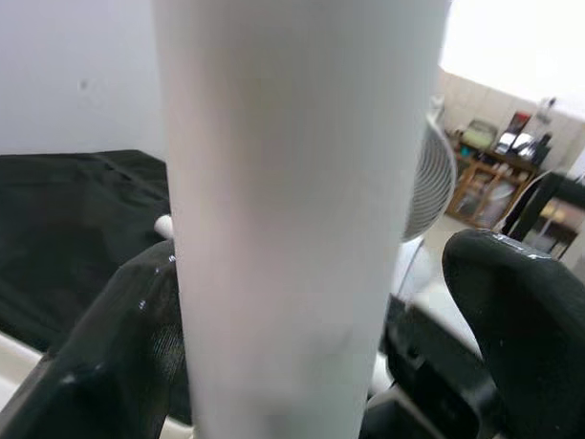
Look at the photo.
Query: Which is farther from the spot the photo was taken from, the spot at pixel (x=0, y=358) or the spot at pixel (x=172, y=326)?
Result: The spot at pixel (x=0, y=358)
Query: Find the depth of the spot at pixel (x=508, y=390). Use m.
Result: Roughly 0.075 m
Query: what is distance of the spot at pixel (x=324, y=404) to the camera
Use m.
Result: Roughly 0.067 m
Query: Need depth of the spot at pixel (x=207, y=328) from the camera. Use m.
Result: Roughly 0.064 m
